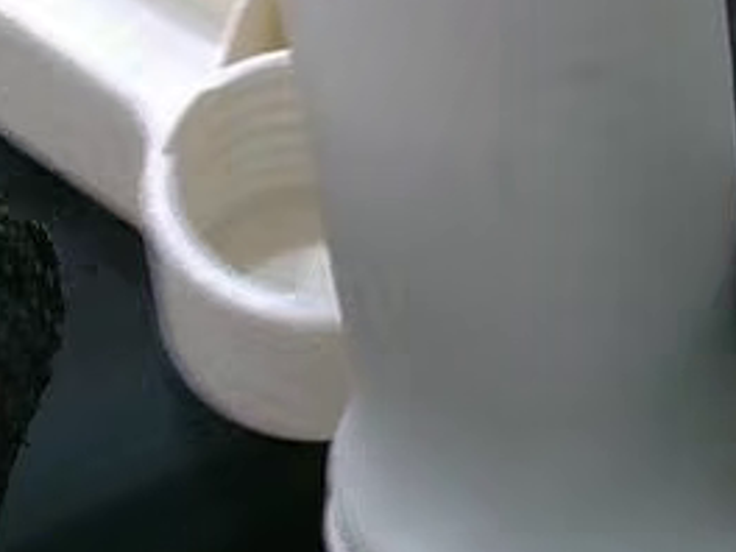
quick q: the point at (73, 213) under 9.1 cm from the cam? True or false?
False.
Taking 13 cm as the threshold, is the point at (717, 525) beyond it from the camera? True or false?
False.
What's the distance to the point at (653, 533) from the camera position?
Approximately 9.0 cm.
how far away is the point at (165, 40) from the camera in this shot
Approximately 21.1 cm.
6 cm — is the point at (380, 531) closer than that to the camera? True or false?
False.
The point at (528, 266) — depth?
Approximately 8.3 cm.
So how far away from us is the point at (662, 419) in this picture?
Approximately 8.9 cm.
